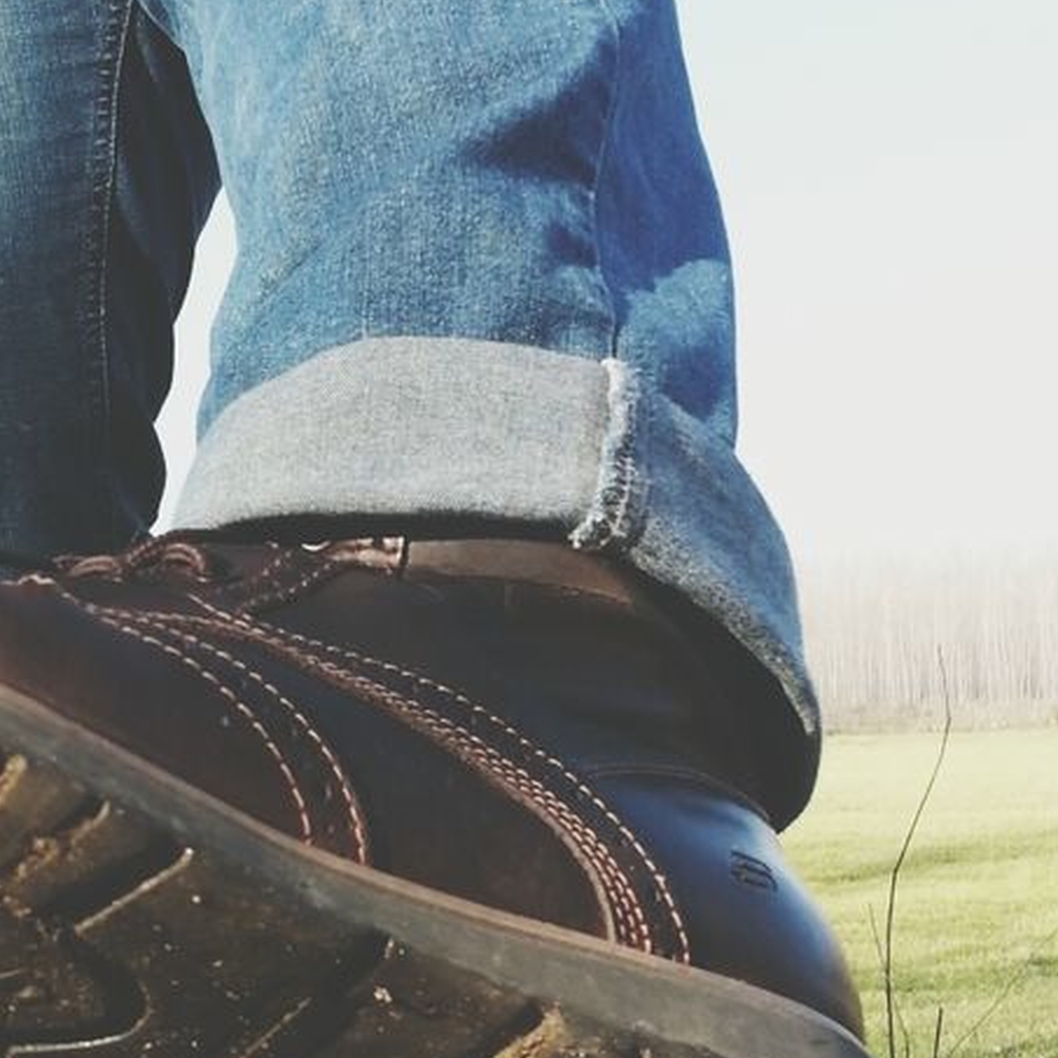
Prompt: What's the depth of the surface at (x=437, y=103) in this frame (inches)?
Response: 27.4 inches

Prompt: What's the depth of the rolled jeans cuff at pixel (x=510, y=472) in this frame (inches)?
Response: 27.0 inches

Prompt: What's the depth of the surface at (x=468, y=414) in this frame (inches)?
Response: 27.0 inches

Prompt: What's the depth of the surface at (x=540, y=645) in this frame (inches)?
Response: 27.2 inches

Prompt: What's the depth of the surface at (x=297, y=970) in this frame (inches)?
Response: 24.7 inches

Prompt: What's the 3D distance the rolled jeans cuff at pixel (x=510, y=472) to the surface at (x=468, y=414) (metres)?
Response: 0.017 metres

